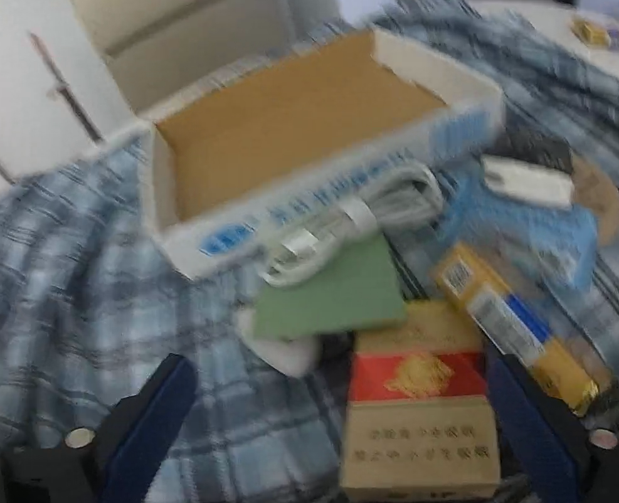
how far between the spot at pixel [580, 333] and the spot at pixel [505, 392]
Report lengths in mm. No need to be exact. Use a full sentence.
The actual distance between the spot at pixel [580, 333] and the spot at pixel [505, 392] is close to 107mm.
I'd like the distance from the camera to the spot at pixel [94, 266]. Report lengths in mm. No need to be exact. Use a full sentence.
The picture puts the spot at pixel [94, 266] at a depth of 282mm.
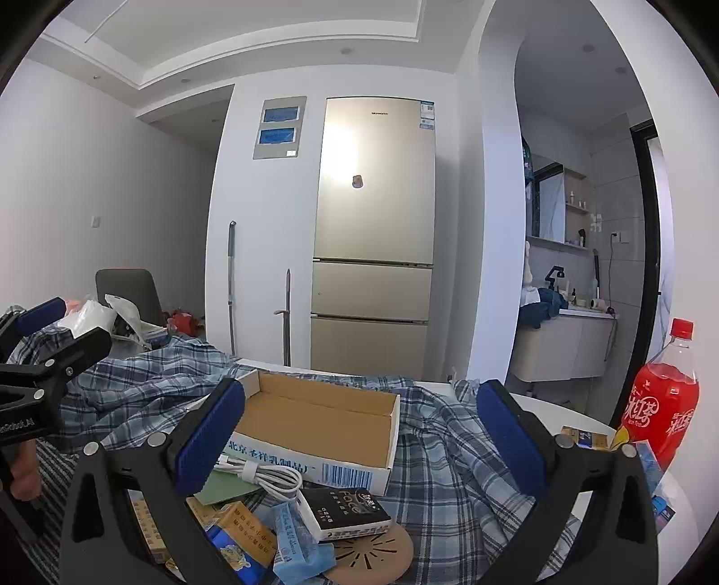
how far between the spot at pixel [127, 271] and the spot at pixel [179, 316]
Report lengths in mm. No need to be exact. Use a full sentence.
The actual distance between the spot at pixel [127, 271] and the spot at pixel [179, 316] is close to 1975mm.
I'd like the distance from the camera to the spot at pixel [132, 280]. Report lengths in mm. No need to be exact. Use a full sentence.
The picture puts the spot at pixel [132, 280] at a depth of 869mm.
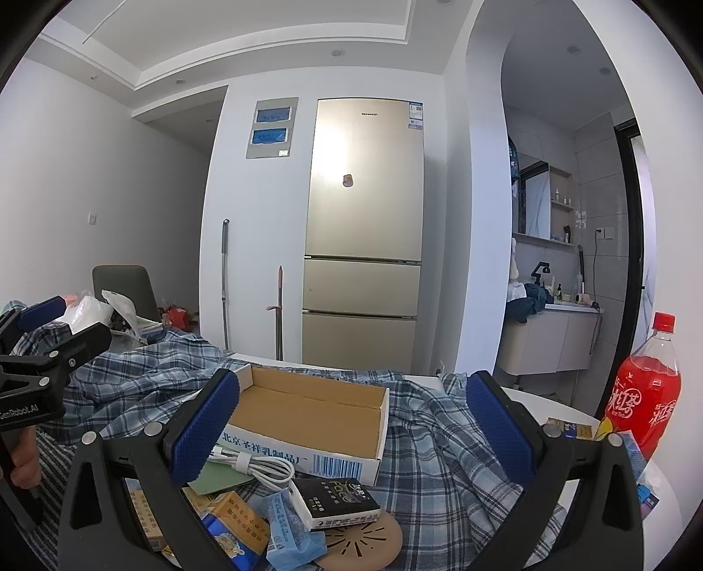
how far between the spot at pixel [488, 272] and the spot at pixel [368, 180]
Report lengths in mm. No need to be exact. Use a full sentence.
The actual distance between the spot at pixel [488, 272] and the spot at pixel [368, 180] is close to 738mm.
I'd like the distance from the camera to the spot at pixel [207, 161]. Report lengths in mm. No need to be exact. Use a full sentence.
The picture puts the spot at pixel [207, 161] at a depth of 3219mm.
